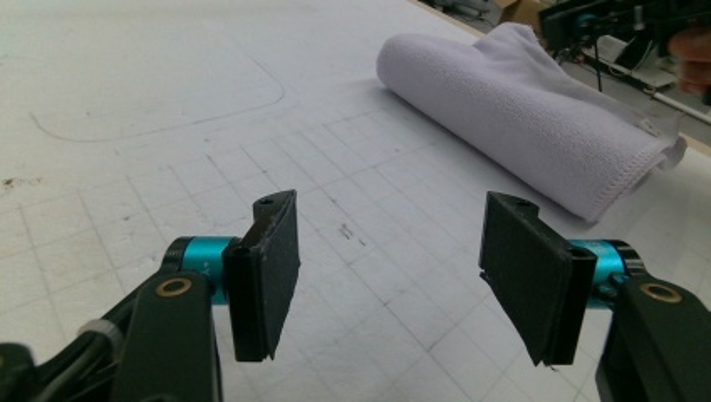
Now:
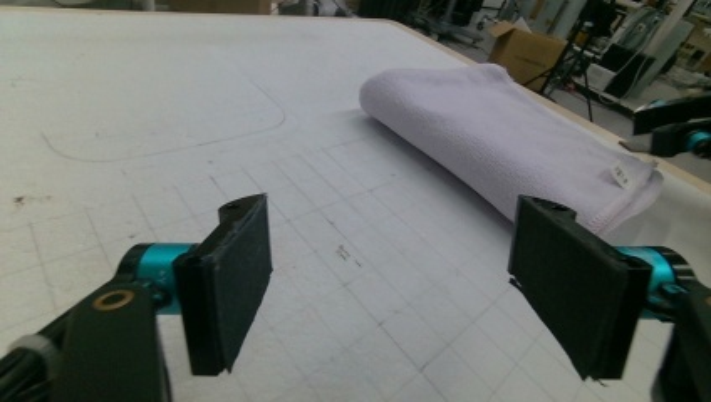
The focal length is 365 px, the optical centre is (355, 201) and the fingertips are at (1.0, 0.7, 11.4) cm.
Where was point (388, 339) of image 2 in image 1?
[393, 319]
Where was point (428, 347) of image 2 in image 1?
[435, 327]
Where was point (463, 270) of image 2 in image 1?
[471, 247]
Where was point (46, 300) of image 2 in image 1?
[38, 285]
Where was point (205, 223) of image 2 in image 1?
[203, 203]
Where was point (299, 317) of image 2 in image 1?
[301, 298]
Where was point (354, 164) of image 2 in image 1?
[357, 140]
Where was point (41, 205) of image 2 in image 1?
[31, 187]
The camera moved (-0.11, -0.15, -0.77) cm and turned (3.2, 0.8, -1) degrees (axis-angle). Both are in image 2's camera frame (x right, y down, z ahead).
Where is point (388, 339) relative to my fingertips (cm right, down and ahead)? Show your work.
Match in image 1: (393, 319)
Lens distortion: small
Without the rotation = (393, 319) rotated by (-3.2, -0.8, 1) degrees = (386, 342)
Disparity in y = 342 - 339 = 3 px, too small to triangulate
Depth ~ 15.3 cm
Right of the camera = (x - centre x) * depth / focal length = (388 - 355) * 15.3 / 365 = 1.4 cm
Down from the camera = (y - centre y) * depth / focal length = (339 - 201) * 15.3 / 365 = 5.8 cm
Offset = (right, down, depth) - fingertips = (1.4, 5.8, 15.3) - (1.0, 0.7, 11.4) = (0.4, 5.1, 3.9) cm
Between the fingers? no
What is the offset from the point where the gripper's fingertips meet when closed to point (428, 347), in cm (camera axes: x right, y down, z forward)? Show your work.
Match in image 1: (435, 327)
Lens distortion: small
Without the rotation = (435, 327) rotated by (-3.2, -0.8, 1) degrees = (429, 351)
Disparity in y = 351 - 347 = 4 px, too small to triangulate
Depth ~ 15.4 cm
Right of the camera = (x - centre x) * depth / focal length = (428 - 355) * 15.4 / 365 = 3.1 cm
Down from the camera = (y - centre y) * depth / focal length = (347 - 201) * 15.4 / 365 = 6.2 cm
Offset = (right, down, depth) - fingertips = (3.1, 6.2, 15.4) - (1.0, 0.7, 11.4) = (2.1, 5.5, 4.0) cm
Between the fingers? no
